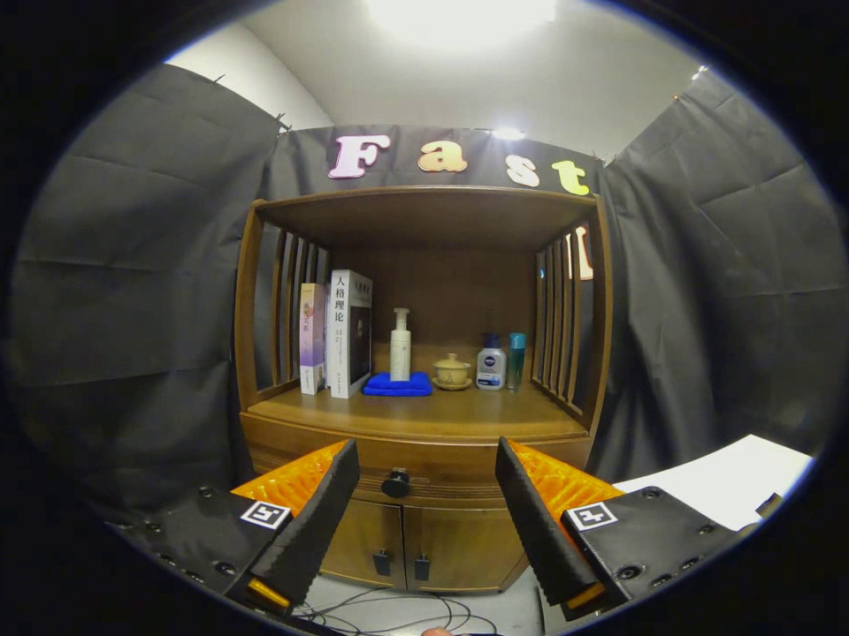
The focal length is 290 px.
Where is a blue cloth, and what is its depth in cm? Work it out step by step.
Location: (378, 387)
Edges: (366, 384), (431, 384)
Apparent size = 431 - 366 = 65 px
Real size ≈ 12.7 cm
Distance = focal length * real size / apparent size = 290 * 12.7 / 65 = 56.7 cm
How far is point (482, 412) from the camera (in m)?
0.455
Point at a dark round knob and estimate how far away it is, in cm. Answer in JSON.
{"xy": [394, 487], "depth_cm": 32.7}
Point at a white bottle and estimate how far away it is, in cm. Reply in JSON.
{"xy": [398, 336], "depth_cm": 60.5}
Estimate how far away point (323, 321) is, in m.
0.536
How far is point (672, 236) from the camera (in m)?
0.869
